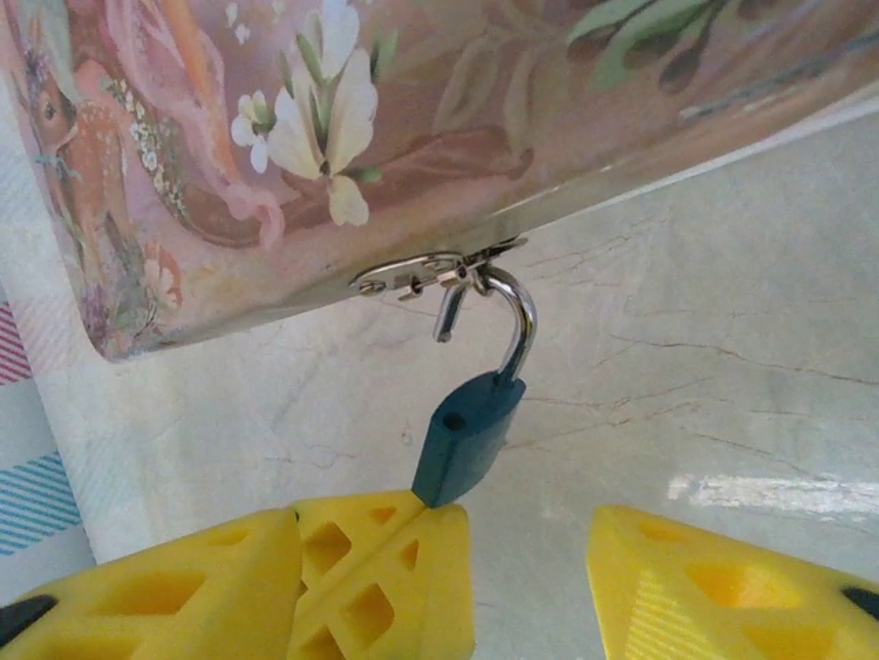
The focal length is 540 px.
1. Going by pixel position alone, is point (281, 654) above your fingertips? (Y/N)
N
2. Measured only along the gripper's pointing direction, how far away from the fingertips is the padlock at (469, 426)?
~1.9 centimetres
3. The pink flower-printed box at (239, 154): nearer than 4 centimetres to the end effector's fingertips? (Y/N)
N
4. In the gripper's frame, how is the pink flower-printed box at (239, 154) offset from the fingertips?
left 3.6 centimetres / up 5.8 centimetres / forward 3.2 centimetres
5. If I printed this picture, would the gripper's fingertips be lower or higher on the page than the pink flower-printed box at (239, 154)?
lower
